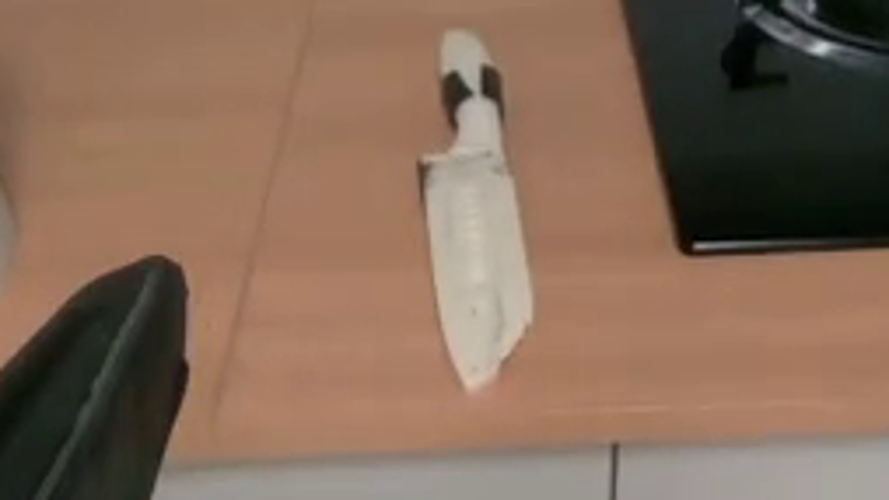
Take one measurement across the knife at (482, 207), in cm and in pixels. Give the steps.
True span: about 4.2 cm
Edge pixels: (423, 216), (517, 203)
Span in pixels = sqrt((517 - 423)^2 + (216 - 203)^2) = 95 px
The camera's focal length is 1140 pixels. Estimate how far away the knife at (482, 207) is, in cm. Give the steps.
Depth = focal length * true span / span in pixels = 1140 * 4.2 / 95 = 50.4 cm
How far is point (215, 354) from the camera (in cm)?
45.6
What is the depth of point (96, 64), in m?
0.640
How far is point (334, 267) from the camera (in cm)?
49.6
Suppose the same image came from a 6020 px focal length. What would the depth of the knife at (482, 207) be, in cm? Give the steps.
Depth = focal length * true span / span in pixels = 6020 * 4.2 / 95 = 266.1 cm
